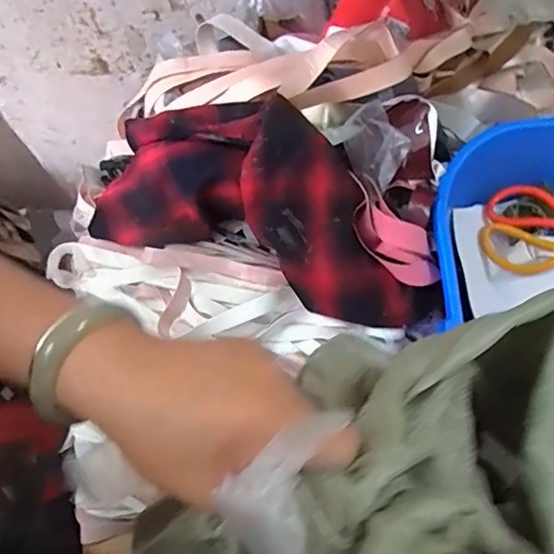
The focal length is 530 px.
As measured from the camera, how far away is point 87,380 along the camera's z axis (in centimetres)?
26.2

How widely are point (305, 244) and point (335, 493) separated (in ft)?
1.088

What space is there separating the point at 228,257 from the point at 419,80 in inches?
11.82

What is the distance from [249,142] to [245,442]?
0.387 meters

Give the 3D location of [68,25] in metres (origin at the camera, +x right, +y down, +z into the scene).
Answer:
(-0.268, -0.323, 0.686)

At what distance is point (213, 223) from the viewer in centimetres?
61.6

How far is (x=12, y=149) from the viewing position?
120.5cm

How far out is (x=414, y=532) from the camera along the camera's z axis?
0.725 ft

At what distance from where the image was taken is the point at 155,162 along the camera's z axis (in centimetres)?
59.9

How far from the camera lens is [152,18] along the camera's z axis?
67.9cm

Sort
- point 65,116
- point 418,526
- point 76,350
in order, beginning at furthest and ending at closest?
point 65,116 > point 76,350 > point 418,526

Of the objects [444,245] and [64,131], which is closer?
[444,245]

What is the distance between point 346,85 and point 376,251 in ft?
0.585

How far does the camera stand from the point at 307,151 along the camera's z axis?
1.743 ft

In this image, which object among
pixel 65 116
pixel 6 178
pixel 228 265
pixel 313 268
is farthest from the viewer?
pixel 6 178

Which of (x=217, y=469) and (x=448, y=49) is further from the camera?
(x=448, y=49)

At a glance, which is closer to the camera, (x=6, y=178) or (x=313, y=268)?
(x=313, y=268)

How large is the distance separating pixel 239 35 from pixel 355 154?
219 mm

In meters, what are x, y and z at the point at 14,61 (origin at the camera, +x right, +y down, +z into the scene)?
(-0.365, -0.299, 0.742)

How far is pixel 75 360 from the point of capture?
0.265 meters

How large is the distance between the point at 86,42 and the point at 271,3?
0.273 metres

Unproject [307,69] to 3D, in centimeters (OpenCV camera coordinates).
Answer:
(3.3, -22.6, 58.2)

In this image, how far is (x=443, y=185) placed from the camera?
1.901 feet
